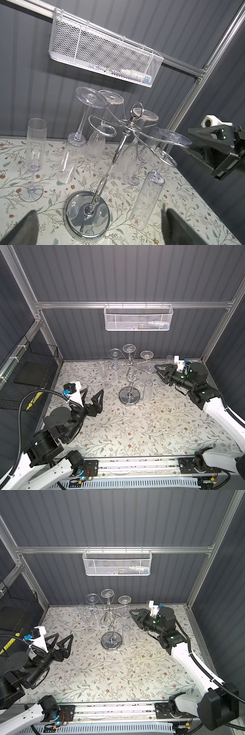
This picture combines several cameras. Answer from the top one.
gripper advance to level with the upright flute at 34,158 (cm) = 27.0
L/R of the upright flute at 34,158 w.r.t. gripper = left
